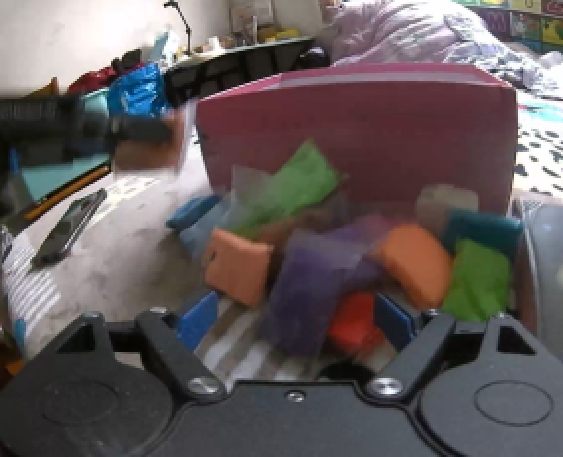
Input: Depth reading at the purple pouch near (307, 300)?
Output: roughly 16.0 centimetres
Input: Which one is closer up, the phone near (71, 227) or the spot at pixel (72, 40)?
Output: the phone near (71, 227)
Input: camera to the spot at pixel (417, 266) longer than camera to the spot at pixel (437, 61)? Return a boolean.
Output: false
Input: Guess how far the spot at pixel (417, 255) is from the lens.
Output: roughly 16.7 centimetres
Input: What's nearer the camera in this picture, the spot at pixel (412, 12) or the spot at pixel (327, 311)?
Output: the spot at pixel (327, 311)
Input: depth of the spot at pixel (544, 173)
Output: roughly 24.5 centimetres
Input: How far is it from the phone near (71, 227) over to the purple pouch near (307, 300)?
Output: roughly 35.5 centimetres
